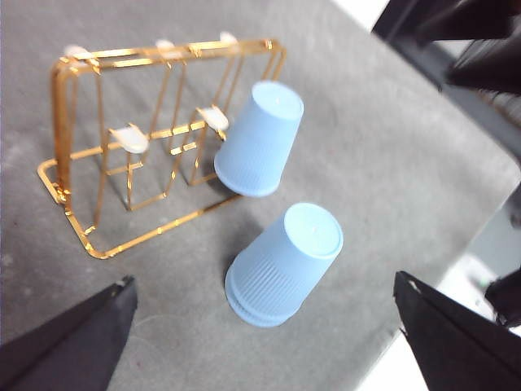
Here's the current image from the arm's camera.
how far ahead along the gripper direction is the cup seen at <275, 272>
Measure in centimeters.
16.9
Estimate how far the cup seen at <275, 272> sits to the left or right of the gripper tips. Measure in centimeters.
0.7 right
